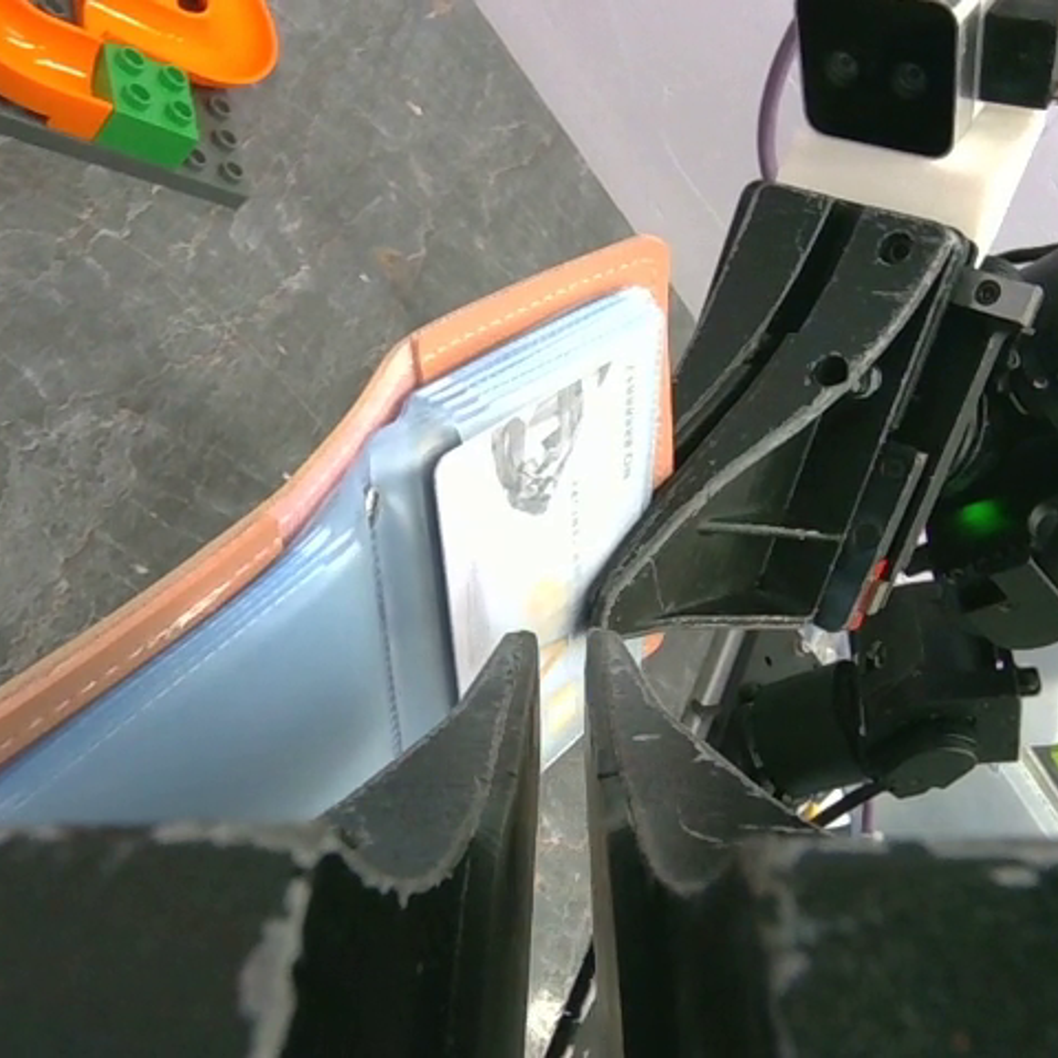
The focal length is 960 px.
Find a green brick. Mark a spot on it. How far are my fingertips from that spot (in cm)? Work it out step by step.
Where the fingertips would meet: at (560, 651), depth ≈ 14.9 cm
Green brick: at (148, 111), depth ≈ 33.8 cm
Ahead = object depth − fingertip depth = 33.8 − 14.9 = 18.9 cm
Right of the fingertips ≈ -15.0 cm
Down from the fingertips ≈ -16.9 cm
Total distance = √(ahead² + right² + down²) = √(18.9² + (-15.0)² + (-16.9)²) = 29.5 cm
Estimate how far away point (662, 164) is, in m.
0.665
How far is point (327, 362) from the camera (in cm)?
39.7
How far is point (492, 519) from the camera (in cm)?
15.5
